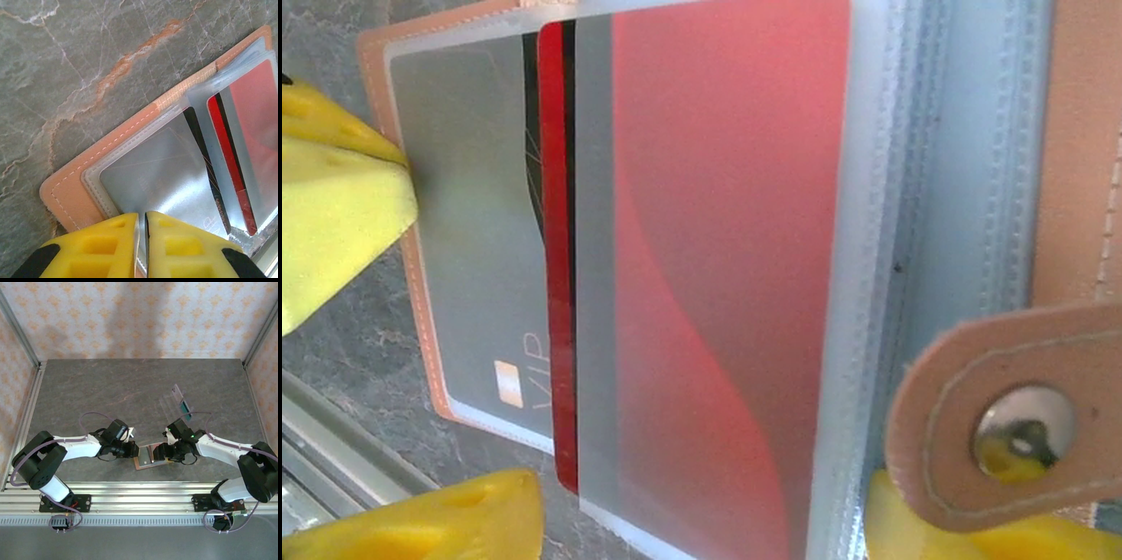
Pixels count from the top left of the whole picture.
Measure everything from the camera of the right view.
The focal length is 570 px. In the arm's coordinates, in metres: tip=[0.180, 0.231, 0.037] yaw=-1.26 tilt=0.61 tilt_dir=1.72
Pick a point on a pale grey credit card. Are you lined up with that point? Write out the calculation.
Pale grey credit card: pixel (473, 218)
Spot straight below the gripper: (704, 496)
Offset right in the picture ≈ -0.068 m
Offset up in the picture ≈ 0.036 m
Picture right, in the arm's axes = (cos(yaw), sin(yaw)) = (cos(-1.26), sin(-1.26)) = (0.306, -0.952)
Picture up, in the arm's axes = (-sin(yaw), cos(yaw)) = (0.952, 0.306)
Move = offset right * picture right + offset up * picture up = -0.068 * (0.306, -0.952) + 0.036 * (0.952, 0.306) = (0.013, 0.076) m
Target = tip + move = (0.180, 0.231) + (0.013, 0.076) = (0.193, 0.307) m
Distance to move = sqrt(0.013^2 + 0.076^2) = 0.077 m
Lined up (within 0.02 m)? 0.077 >= 0.02, so no
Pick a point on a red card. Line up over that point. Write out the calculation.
Red card: pixel (727, 260)
Spot straight below the gripper: (704, 496)
Offset right in the picture ≈ 0.003 m
Offset up in the picture ≈ 0.042 m
Picture right, in the arm's axes = (cos(yaw), sin(yaw)) = (cos(-1.26), sin(-1.26)) = (0.306, -0.952)
Picture up, in the arm's axes = (-sin(yaw), cos(yaw)) = (0.952, 0.306)
Move = offset right * picture right + offset up * picture up = 0.003 * (0.306, -0.952) + 0.042 * (0.952, 0.306) = (0.041, 0.010) m
Target = tip + move = (0.180, 0.231) + (0.041, 0.010) = (0.221, 0.241) m
Distance to move = sqrt(0.041^2 + 0.010^2) = 0.042 m
Lined up before the move (within 0.02 m)? 0.042 >= 0.02, so no
